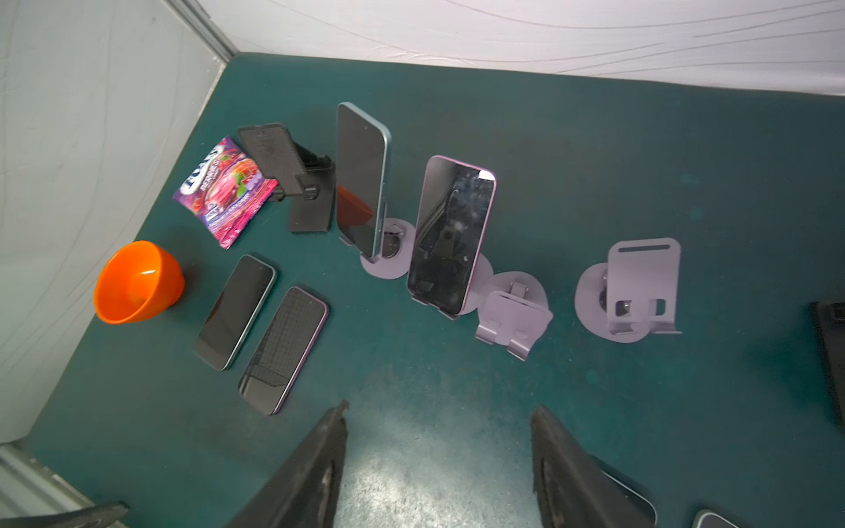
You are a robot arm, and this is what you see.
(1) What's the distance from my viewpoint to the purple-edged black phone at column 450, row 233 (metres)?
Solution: About 0.293 metres from the camera.
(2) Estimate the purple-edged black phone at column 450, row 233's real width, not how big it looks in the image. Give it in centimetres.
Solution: 6.7 centimetres or so.
